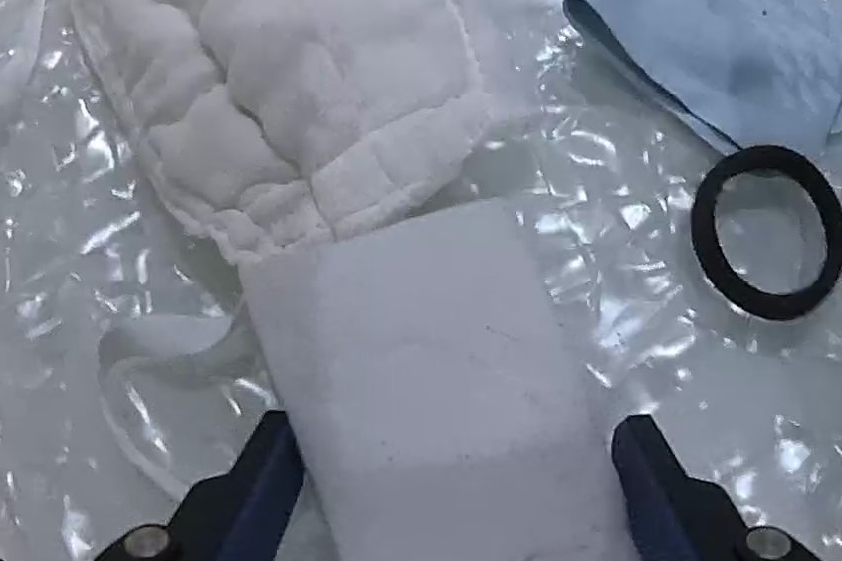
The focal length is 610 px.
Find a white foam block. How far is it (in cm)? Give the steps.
Pixel: (430, 383)
Opposite edges: (319, 496), (588, 396)
Size in the image = √((588 − 319)² + (496 − 396)²) = 287 px
Actual size ≈ 5.4 cm
Depth = focal length × actual size ÷ size in the image = 610 × 5.4 ÷ 287 = 11.5 cm
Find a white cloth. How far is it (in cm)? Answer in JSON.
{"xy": [286, 64], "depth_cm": 12.9}
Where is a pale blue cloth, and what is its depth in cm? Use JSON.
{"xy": [729, 28], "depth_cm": 15.7}
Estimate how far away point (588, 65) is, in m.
0.16
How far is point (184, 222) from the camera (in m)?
0.13
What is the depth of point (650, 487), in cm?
9.4
